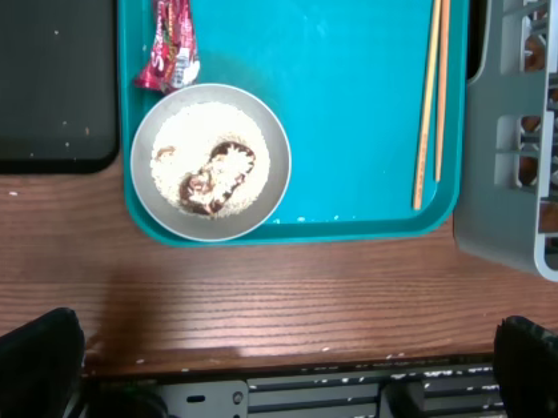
Estimate the distance between the camera and the bowl. I need it in cm. The depth is 34.2 cm.
is the bowl thinner than 8 cm across
Reply YES or NO. NO
Identify the one closer to the camera: the red wrapper or the teal tray. the red wrapper
